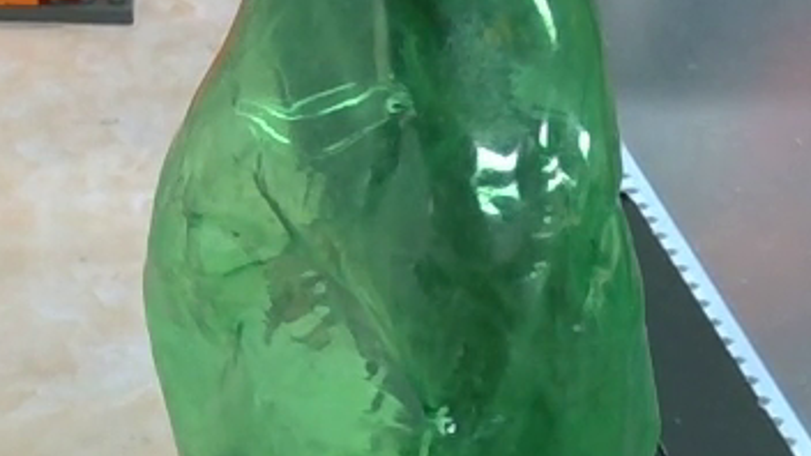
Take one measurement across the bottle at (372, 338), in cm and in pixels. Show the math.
Actual size ≈ 5.1 cm
Opposite edges: (156, 359), (642, 314)
Size in pixels = √((642 - 156)² + (359 - 314)²) = 488 px
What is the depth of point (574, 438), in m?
0.10
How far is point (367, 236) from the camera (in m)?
0.09
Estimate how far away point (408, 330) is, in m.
0.09
